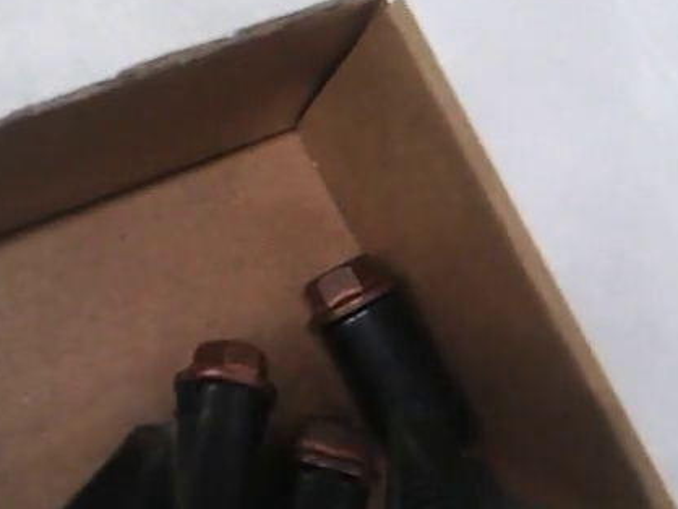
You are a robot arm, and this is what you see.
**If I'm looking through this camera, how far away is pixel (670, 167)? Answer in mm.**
The distance from the camera to pixel (670, 167) is 217 millimeters.

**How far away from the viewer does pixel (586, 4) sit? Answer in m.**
Measured from the camera, pixel (586, 4) is 0.220 meters away.

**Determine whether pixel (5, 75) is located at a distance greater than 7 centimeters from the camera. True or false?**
True

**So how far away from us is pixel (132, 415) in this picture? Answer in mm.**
Pixel (132, 415) has a depth from the camera of 162 millimeters.

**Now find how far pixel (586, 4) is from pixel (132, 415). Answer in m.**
Taking depth into account, pixel (132, 415) and pixel (586, 4) are 0.158 meters apart.

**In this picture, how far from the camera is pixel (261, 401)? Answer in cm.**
Pixel (261, 401) has a depth from the camera of 15.6 centimeters.

